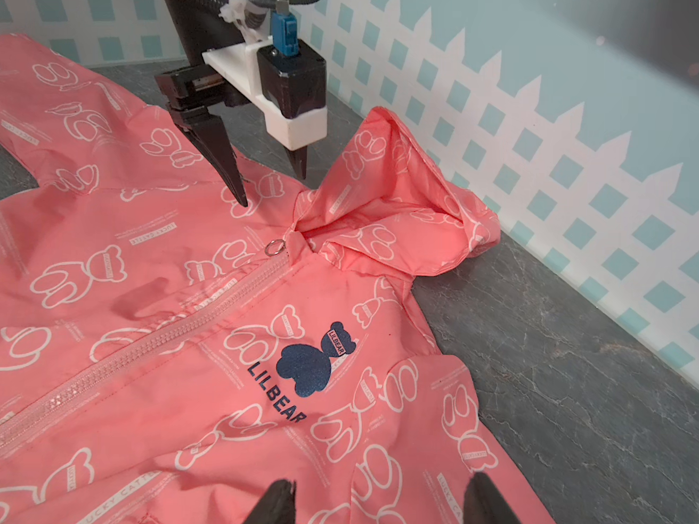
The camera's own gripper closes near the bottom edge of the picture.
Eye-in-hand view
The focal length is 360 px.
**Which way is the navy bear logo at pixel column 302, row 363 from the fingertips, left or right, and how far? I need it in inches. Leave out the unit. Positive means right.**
-2.5

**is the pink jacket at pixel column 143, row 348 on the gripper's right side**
no

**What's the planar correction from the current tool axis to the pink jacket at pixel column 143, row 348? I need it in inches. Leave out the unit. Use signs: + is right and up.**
(-7.1, -2.4)

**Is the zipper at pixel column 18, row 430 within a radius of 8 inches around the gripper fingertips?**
no

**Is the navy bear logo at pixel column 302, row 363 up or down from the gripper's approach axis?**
down

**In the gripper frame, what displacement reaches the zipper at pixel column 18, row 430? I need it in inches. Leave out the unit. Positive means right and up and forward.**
(-8.9, -3.1, 4.1)

